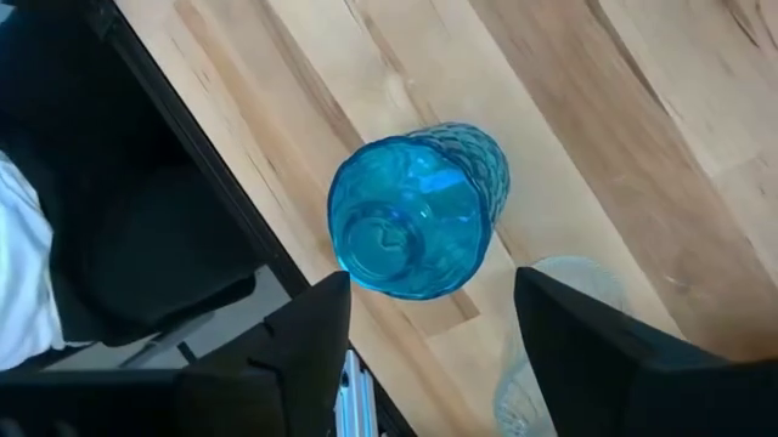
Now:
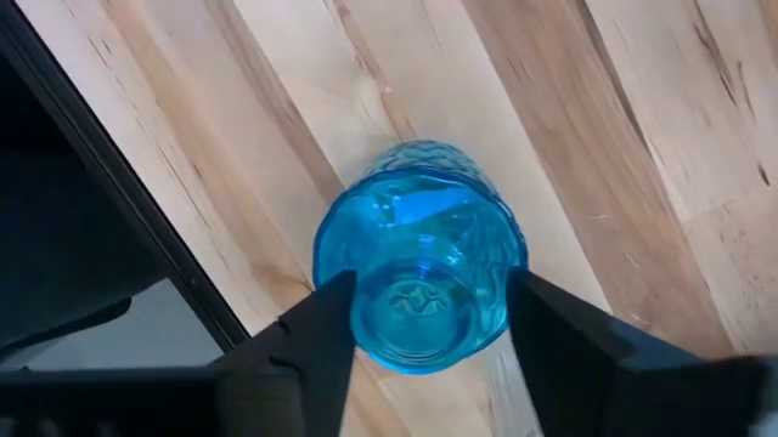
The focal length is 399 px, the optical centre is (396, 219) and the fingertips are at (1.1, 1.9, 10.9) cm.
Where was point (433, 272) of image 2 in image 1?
[399, 219]
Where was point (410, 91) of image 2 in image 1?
[429, 80]
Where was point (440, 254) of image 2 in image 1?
[414, 208]
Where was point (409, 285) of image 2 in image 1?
[380, 222]
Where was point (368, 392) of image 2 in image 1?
[417, 348]
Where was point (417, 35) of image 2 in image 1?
[429, 30]
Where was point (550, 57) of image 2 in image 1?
[551, 31]
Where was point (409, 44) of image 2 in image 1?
[424, 40]
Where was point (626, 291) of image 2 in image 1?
[656, 252]
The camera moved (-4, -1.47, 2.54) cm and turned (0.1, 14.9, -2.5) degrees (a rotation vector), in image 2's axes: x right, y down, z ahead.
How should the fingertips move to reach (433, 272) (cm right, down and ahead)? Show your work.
Match in image 1: (399, 219)
Lens distortion: small
Without the rotation = (399, 219) rotated by (-0.1, -14.9, 2.5) degrees = (293, 218)
Shift in x = 293 - 433 = -140 px
Pixels from centre = 293 - 396 = -103 px
Depth = (focal length × move right - pixels from centre × move ahead) / shift = (399 × (-4) - (-103) × 2.54) / (-140) = (-1596 - (-261.62)) / (-140) = -1334.38 / (-140) = 9.5 cm
Right of the camera = (x - centre x) × depth / focal length = (433 - 396) × 9.5 / 399 = 0.9 cm
Down from the camera = (y - centre y) × depth / focal length = (272 - 219) × 9.5 / 399 = 1.3 cm
From the fingertips = (right, down, depth) - fingertips = (0.9, 1.3, 9.5) - (1.1, 1.9, 10.9) = (-0.2, -0.6, -1.4) cm
Would the fingertips close on that exact spot? maybe
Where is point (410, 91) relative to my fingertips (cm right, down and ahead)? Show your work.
Match in image 1: (429, 80)
Lens distortion: small
Without the rotation = (429, 80) rotated by (-0.1, -14.9, 2.5) degrees = (331, 79)
Shift in x = 331 - 410 = -79 px
Pixels from centre = 331 - 396 = -65 px
Depth = (focal length × move right - pixels from centre × move ahead) / shift = (399 × (-4) - (-65) × 2.54) / (-79) = (-1596 - (-165.1)) / (-79) = -1430.9 / (-79) = 18.1 cm
Right of the camera = (x - centre x) × depth / focal length = (410 - 396) × 18.1 / 399 = 0.6 cm
Down from the camera = (y - centre y) × depth / focal length = (91 - 219) × 18.1 / 399 = -5.8 cm
From the fingertips = (right, down, depth) - fingertips = (0.6, -5.8, 18.1) - (1.1, 1.9, 10.9) = (-0.5, -7.7, 7.2) cm
Would the fingertips close on that exact spot? no
